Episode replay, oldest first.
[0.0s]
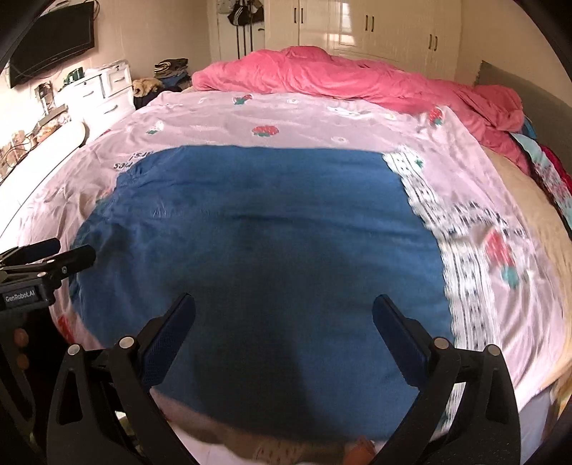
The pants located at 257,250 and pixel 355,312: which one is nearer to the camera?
pixel 355,312
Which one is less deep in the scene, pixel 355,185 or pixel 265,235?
pixel 265,235
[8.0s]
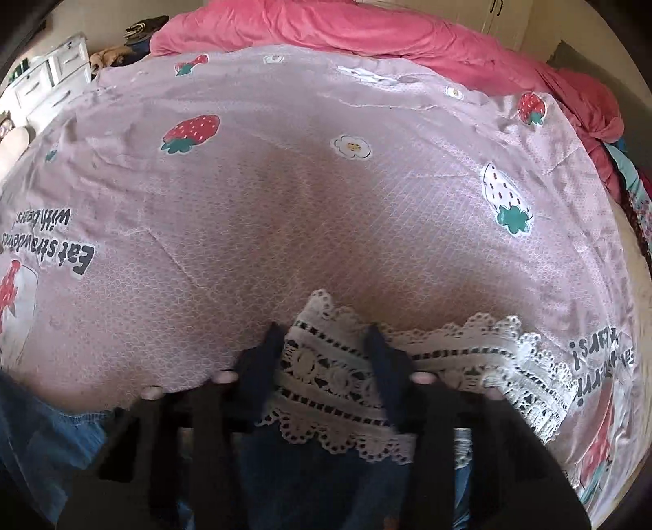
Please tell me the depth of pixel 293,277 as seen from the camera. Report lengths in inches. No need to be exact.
5
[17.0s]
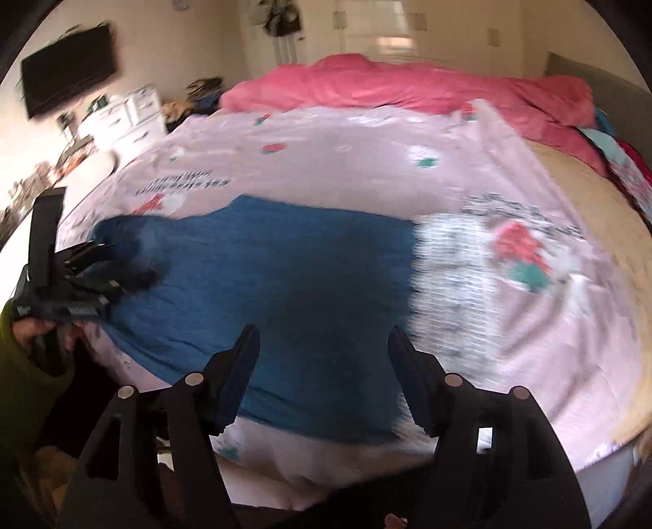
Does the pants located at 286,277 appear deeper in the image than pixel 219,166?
No.
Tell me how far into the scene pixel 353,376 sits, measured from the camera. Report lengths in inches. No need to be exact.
6
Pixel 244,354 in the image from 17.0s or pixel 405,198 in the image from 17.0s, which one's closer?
pixel 244,354 in the image from 17.0s
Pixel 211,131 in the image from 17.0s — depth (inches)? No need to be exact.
26
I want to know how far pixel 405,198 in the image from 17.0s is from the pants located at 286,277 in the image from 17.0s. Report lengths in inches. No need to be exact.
8
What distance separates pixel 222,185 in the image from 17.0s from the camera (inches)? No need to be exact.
15
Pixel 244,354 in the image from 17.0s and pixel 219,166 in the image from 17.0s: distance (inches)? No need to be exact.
18
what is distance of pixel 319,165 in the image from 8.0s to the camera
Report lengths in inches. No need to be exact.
7
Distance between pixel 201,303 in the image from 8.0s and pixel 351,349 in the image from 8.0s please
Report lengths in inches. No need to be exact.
3
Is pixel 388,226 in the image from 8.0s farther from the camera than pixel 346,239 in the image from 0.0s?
No.
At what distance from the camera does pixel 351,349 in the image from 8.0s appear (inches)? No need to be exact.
4
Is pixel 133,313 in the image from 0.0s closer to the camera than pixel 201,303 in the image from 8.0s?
No.
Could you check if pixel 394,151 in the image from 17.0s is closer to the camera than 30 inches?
Yes.
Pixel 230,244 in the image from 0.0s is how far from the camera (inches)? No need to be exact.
8
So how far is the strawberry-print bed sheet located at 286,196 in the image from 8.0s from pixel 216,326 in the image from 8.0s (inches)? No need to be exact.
4
